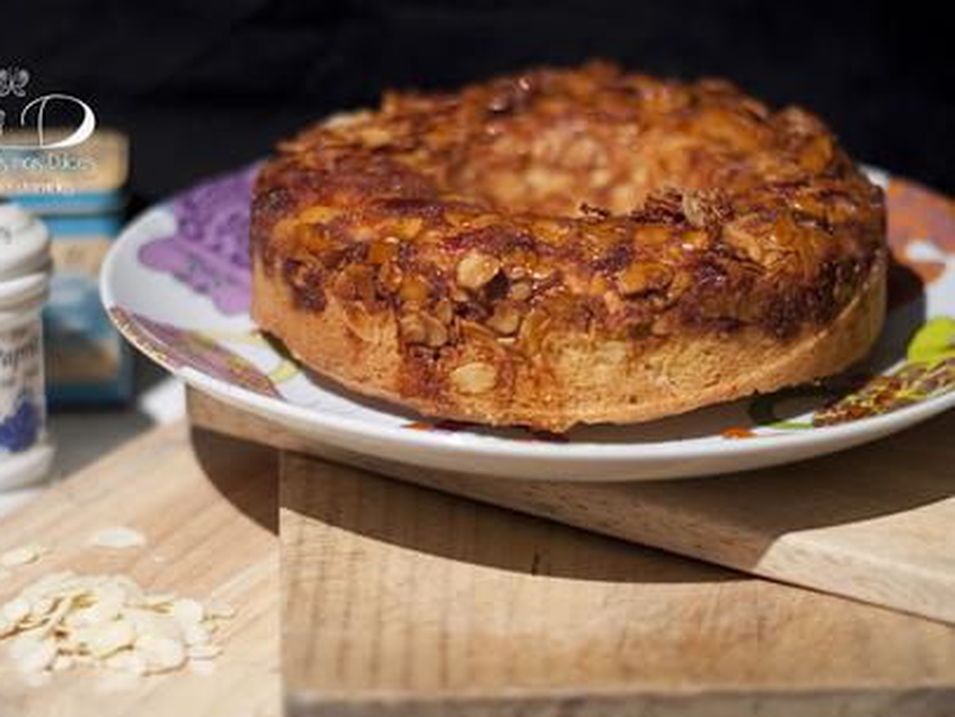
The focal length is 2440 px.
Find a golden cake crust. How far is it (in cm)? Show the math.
Pixel: (568, 248)
Edges: (252, 248), (883, 248)
Span in pixels = 883 - 252 = 631 px
True span ≈ 23.2 cm
Distance from the camera = focal length * true span / span in pixels = 2440 * 23.2 / 631 = 89.7 cm
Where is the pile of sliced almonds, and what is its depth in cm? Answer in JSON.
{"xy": [102, 626], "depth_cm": 86.1}
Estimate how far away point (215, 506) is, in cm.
95.7
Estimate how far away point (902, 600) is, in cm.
84.4
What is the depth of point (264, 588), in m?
0.898
